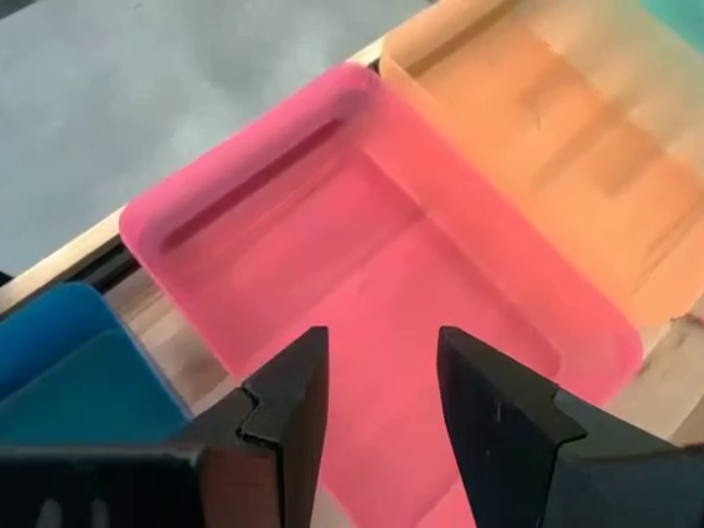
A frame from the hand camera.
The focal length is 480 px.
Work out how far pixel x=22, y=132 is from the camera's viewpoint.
1.303 m
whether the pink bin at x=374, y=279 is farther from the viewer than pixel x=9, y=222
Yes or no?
no
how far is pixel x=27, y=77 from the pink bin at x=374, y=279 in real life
1.512 m
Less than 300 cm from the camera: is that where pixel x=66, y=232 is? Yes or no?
yes
